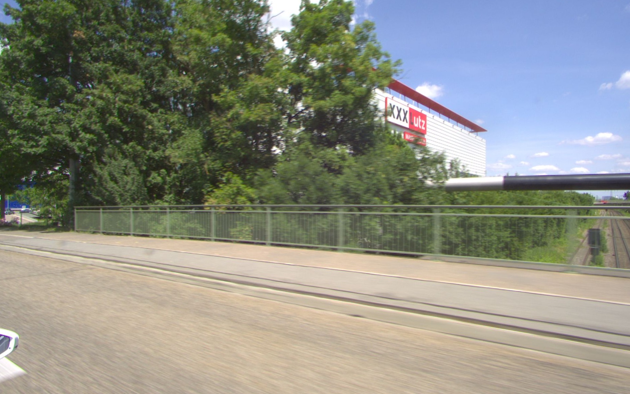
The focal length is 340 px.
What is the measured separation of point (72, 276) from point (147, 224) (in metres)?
9.24

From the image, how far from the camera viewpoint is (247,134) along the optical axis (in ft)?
58.0

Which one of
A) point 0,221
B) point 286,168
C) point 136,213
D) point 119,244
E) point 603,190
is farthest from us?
point 0,221

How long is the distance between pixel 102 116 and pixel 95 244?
8704 millimetres

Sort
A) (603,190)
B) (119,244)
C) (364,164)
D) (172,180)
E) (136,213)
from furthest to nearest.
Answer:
1. (603,190)
2. (172,180)
3. (136,213)
4. (364,164)
5. (119,244)

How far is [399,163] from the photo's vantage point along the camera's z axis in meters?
13.9

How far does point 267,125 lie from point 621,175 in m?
19.9

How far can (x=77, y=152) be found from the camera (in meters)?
18.4

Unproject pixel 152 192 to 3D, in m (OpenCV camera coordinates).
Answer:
(-8.79, -0.25, 18.60)

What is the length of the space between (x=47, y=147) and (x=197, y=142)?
666 cm

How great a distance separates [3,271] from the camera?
737 centimetres

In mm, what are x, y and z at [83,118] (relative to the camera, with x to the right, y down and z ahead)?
(-10843, -3536, 16221)

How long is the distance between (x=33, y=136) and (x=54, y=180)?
5034mm

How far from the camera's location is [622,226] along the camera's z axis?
5813 mm

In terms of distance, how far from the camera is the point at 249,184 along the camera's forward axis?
15.1 meters

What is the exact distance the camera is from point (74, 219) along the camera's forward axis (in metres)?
17.6

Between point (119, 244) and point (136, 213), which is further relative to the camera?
point (136, 213)

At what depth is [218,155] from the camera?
16556mm

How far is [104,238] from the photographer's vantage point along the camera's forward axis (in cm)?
1237

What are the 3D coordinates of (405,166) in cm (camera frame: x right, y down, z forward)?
(372, -119, 1389)

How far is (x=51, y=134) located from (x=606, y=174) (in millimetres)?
29008

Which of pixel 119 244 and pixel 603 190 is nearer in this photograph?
pixel 119 244

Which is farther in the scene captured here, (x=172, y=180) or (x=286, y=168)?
(x=172, y=180)
